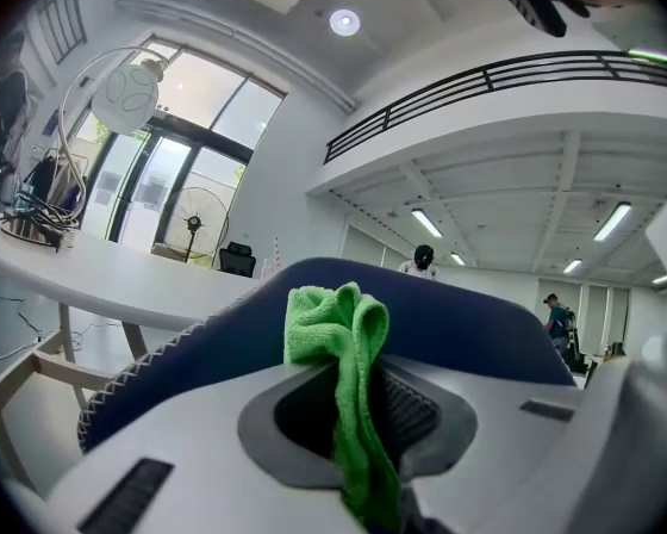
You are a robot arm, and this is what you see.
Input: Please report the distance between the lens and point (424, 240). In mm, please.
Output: 4873
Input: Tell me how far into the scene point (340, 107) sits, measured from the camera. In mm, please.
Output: 3403
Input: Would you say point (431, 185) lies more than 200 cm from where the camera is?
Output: Yep.
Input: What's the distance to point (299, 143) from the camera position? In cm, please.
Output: 312.1
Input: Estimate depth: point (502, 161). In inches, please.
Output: 56.2
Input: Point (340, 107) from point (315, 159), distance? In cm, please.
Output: 160.1
